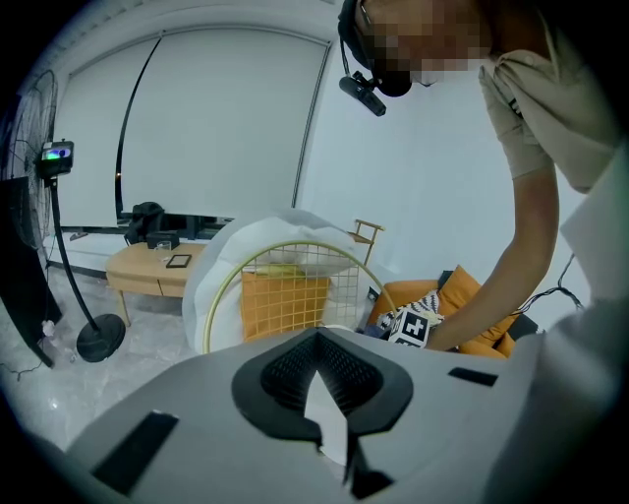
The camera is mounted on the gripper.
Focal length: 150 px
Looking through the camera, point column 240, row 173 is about 42.1 inches away.
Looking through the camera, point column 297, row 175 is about 44.5 inches away.
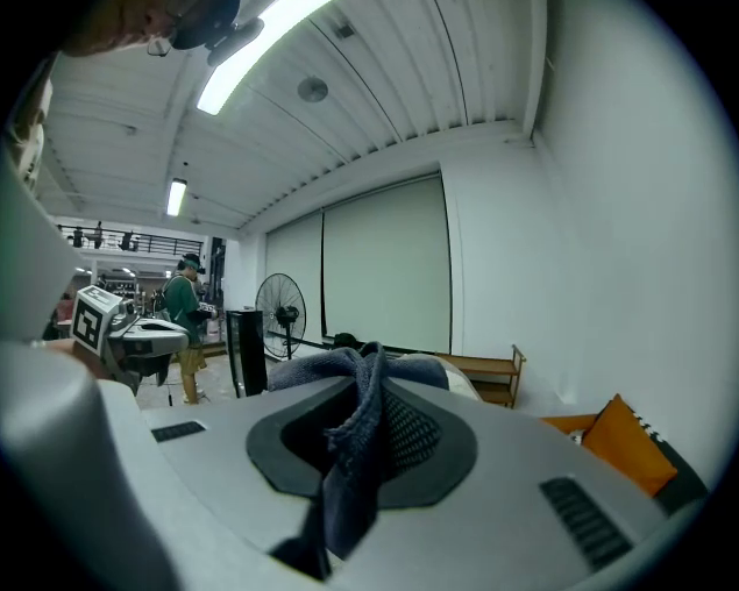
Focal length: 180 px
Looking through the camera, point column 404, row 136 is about 63.1 inches away.
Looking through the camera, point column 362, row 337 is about 88.8 inches away.
